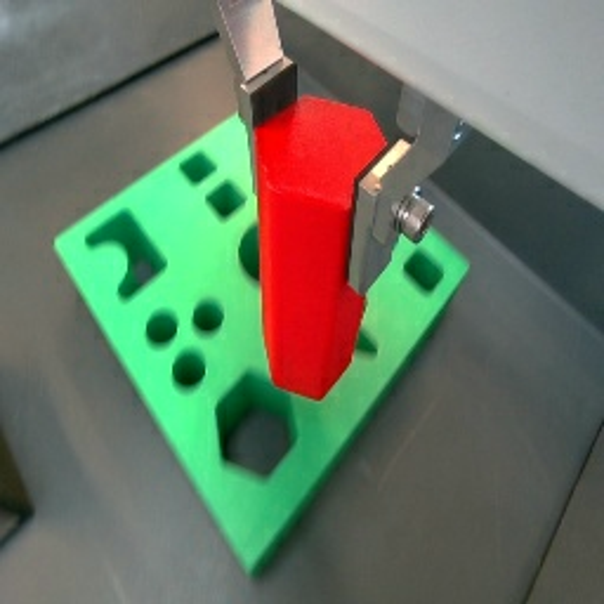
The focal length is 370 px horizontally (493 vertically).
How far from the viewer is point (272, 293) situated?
0.469ft

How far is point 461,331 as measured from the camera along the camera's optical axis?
318mm

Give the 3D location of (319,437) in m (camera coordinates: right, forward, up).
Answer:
(0.015, 0.222, -0.061)

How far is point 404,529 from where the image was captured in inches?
9.73

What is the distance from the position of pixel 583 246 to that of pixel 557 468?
0.470 ft

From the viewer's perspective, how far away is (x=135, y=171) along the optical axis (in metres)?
0.374

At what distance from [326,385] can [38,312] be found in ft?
0.853

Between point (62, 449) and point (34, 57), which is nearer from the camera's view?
point (62, 449)

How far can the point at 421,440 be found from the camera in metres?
0.275

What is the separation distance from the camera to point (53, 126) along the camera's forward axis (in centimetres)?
39.6

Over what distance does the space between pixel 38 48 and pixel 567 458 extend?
56.6cm

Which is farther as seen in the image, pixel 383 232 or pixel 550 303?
pixel 550 303

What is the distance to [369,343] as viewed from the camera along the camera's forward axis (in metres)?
0.258

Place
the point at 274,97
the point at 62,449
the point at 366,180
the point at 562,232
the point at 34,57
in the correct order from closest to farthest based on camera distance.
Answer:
1. the point at 366,180
2. the point at 274,97
3. the point at 62,449
4. the point at 562,232
5. the point at 34,57

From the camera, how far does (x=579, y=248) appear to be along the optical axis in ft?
1.028

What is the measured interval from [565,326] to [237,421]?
29.4 centimetres

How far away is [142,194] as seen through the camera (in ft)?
0.968

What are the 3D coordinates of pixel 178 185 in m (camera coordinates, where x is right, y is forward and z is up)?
(-0.097, 0.303, 0.072)

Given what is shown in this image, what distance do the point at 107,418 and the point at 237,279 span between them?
122 millimetres

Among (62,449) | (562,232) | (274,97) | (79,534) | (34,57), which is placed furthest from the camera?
(34,57)

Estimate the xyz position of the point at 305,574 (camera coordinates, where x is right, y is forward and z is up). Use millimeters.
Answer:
(7, 232, -130)

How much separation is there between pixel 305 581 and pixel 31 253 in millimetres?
305

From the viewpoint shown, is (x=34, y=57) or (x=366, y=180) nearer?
(x=366, y=180)
